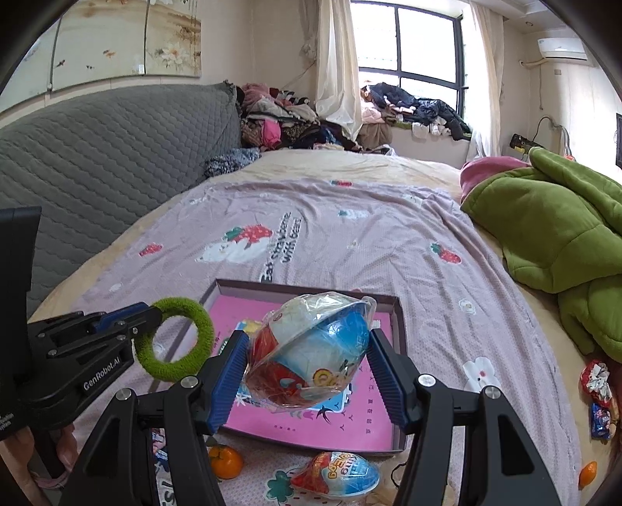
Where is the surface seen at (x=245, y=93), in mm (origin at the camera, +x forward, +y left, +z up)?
(1435, 490, 1392)

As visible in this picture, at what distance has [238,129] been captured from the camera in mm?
1418

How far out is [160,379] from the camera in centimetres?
14.8

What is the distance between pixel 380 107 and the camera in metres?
2.062

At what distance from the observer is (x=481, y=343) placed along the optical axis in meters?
0.281

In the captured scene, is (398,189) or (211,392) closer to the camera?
(211,392)

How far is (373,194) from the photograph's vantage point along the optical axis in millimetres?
693

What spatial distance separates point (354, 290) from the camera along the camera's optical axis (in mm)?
394

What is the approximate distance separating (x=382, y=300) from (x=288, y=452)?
0.806 feet

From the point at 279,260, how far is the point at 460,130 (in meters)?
2.729

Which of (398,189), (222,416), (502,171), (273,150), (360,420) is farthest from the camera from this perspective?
(273,150)

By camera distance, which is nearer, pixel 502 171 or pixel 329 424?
pixel 329 424

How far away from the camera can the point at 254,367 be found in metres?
0.104

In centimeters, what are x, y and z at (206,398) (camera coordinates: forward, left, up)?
(6.9, 3.5, -4.3)

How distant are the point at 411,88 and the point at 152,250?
3.342 m

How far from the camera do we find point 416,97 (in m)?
2.113

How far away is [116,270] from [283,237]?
428 millimetres

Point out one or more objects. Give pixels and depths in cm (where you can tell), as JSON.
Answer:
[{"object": "green ring", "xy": [202, 331]}, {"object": "box", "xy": [393, 428]}, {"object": "plastic-wrapped toy egg", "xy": [311, 354], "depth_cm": 9.5}, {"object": "mandarin", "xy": [228, 459], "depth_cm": 17.2}, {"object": "green duvet", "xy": [552, 234]}]
